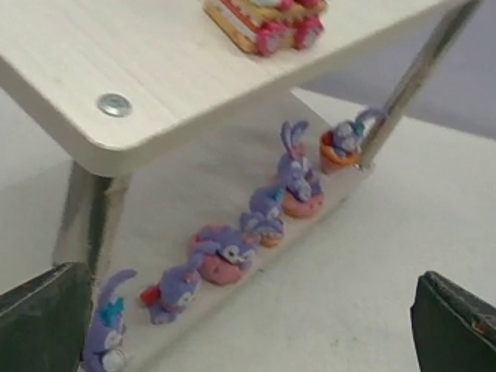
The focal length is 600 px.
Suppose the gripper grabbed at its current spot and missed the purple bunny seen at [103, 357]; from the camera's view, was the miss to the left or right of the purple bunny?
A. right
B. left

A

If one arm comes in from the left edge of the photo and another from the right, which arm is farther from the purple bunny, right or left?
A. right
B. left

A

